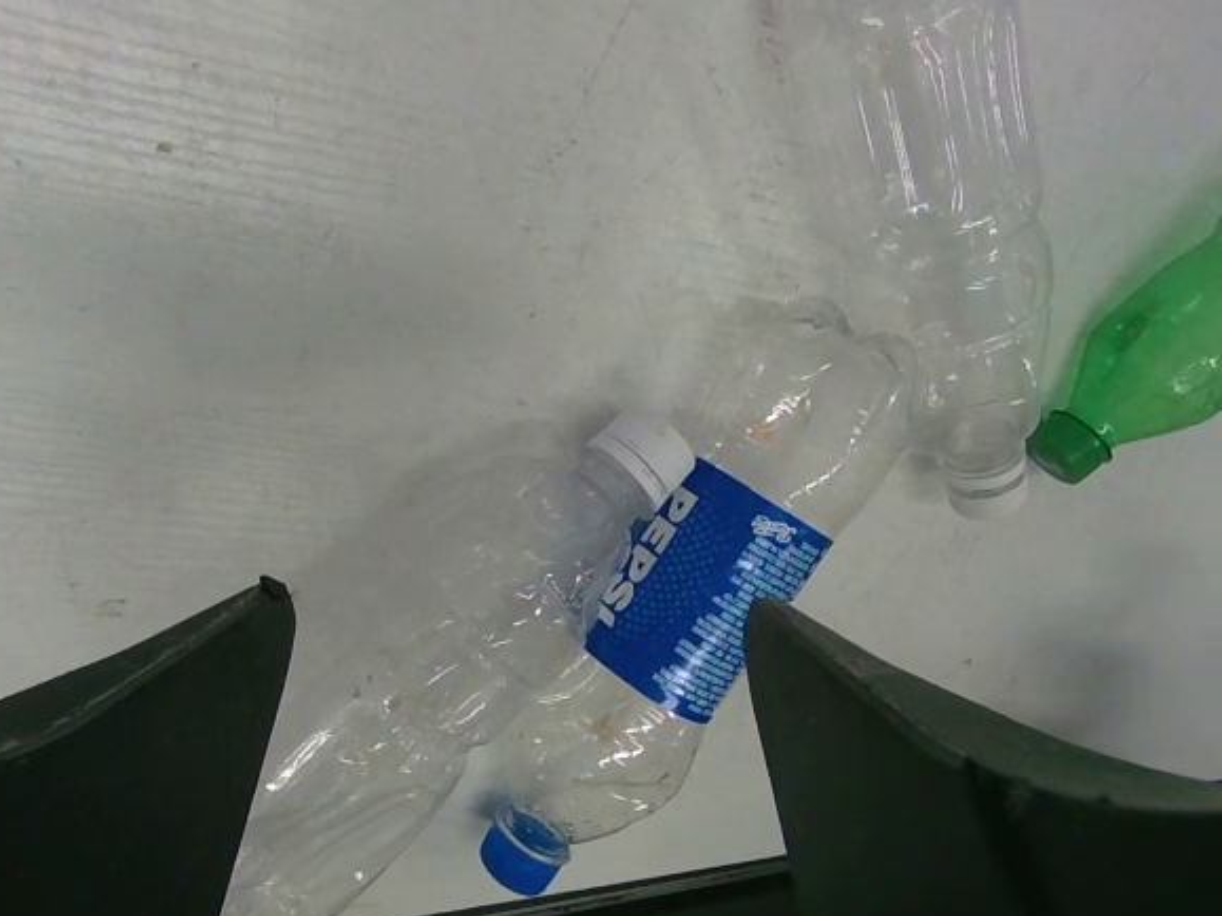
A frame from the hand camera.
[request] Do you know how wide the blue cap is, in inches?
[reply] 1.2
[request] Please tell me the depth of the blue cap as seen from the camera. Report lengths in inches.
[reply] 11.8
